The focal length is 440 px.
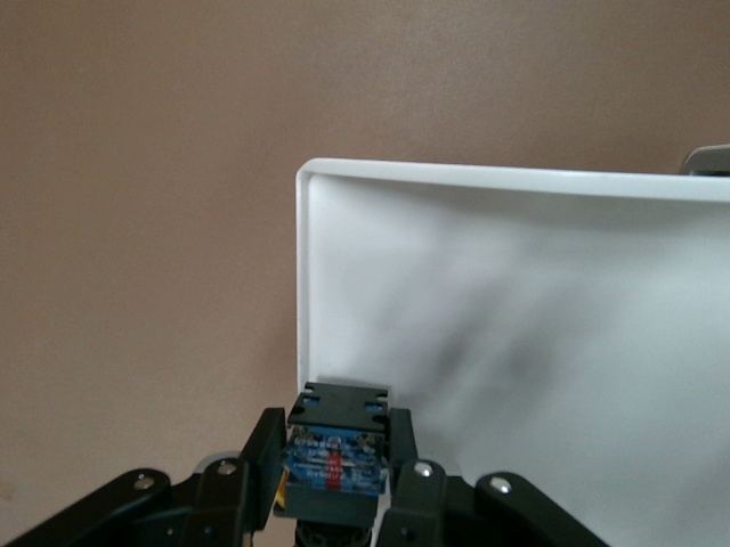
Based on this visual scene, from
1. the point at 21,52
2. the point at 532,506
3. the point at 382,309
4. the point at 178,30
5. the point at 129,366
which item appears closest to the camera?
the point at 532,506

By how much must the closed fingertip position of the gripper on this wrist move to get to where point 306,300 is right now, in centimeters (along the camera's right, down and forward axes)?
(-1.4, -5.0, 1.7)

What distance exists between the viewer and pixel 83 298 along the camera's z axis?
1.202 ft

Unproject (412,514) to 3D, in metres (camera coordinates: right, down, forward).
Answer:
(0.009, 0.051, 0.093)

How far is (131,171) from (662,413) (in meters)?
0.358

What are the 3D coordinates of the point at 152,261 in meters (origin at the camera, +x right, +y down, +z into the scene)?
(-0.170, -0.011, 0.346)

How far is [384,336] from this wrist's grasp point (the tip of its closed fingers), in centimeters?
4.4

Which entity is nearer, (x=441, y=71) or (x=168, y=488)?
(x=168, y=488)

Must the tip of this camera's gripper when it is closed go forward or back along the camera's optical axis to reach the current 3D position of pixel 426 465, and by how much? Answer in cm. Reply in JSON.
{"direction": "back", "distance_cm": 4.7}

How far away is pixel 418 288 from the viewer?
176mm

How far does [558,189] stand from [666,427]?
0.379 feet

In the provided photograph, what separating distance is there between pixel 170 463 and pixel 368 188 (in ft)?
1.182

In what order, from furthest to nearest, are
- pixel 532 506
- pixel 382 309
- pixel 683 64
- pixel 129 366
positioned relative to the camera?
pixel 129 366
pixel 683 64
pixel 382 309
pixel 532 506

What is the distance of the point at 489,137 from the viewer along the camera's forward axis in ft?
0.929

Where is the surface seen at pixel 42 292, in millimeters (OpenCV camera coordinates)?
(-276, 14, 371)

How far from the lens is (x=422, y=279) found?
0.175 m

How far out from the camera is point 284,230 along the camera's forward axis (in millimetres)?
322

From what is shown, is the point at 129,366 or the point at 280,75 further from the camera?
the point at 129,366

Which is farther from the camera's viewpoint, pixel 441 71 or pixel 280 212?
pixel 280 212

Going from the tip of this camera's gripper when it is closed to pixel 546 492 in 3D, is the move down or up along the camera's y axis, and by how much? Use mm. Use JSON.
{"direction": "down", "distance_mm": 36}

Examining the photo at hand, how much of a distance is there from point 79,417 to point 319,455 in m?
0.369

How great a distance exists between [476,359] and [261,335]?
0.212m

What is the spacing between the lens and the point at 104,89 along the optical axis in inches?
12.39

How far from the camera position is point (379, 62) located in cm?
28.1

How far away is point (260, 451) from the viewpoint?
12.8 centimetres

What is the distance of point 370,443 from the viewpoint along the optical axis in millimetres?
143

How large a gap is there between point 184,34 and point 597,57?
0.871 ft
